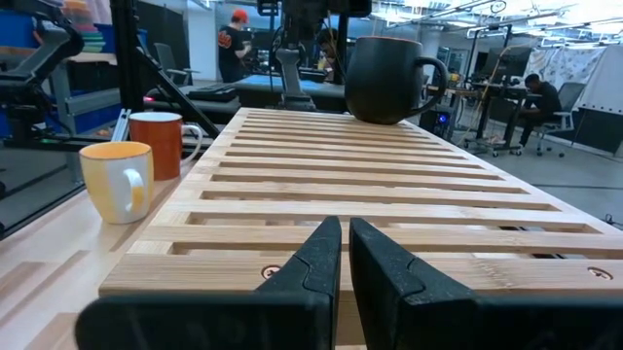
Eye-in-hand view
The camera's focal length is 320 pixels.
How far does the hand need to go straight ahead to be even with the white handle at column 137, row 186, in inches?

11.9 inches

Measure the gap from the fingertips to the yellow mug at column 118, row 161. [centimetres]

41.1 centimetres

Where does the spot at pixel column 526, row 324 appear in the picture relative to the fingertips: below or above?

Below

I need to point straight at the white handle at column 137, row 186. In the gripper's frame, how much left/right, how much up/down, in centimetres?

Left 25.7 centimetres / down 10.9 centimetres

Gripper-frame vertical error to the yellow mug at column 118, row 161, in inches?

Down 2.8 inches

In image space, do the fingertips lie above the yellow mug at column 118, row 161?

No

